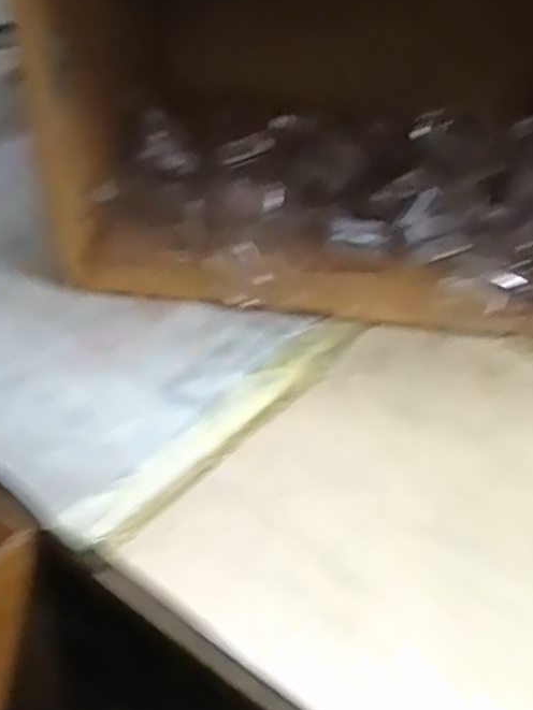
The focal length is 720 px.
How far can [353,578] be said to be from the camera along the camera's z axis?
1.518 feet

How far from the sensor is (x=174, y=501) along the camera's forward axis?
500 millimetres

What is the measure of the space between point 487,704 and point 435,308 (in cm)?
36.4

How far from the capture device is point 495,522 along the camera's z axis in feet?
1.628

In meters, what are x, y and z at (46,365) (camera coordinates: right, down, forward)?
(-0.175, 0.011, 0.584)

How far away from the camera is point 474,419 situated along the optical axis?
571 mm

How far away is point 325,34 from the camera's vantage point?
81.6cm

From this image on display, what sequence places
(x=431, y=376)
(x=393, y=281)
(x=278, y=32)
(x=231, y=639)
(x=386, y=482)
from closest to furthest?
1. (x=231, y=639)
2. (x=386, y=482)
3. (x=431, y=376)
4. (x=393, y=281)
5. (x=278, y=32)

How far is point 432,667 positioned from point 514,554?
0.097 metres

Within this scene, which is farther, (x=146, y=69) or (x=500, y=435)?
(x=146, y=69)

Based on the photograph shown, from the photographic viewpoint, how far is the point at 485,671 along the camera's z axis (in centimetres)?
44.3

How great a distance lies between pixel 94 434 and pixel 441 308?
34.6 cm

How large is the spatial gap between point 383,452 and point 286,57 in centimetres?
48.2

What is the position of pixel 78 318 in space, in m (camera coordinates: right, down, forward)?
(-0.161, -0.029, 0.635)

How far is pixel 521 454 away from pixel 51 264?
43.7cm

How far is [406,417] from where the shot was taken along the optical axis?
0.573 meters

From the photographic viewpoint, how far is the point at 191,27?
720 mm

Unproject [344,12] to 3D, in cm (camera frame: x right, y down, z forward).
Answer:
(8.5, -36.3, 80.4)

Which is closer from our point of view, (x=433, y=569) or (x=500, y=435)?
(x=433, y=569)

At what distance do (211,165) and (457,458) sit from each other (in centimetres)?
36.8

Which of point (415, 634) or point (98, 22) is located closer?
point (415, 634)

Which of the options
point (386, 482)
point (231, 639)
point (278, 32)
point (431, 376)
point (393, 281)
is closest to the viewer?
point (231, 639)

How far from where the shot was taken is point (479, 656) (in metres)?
0.447
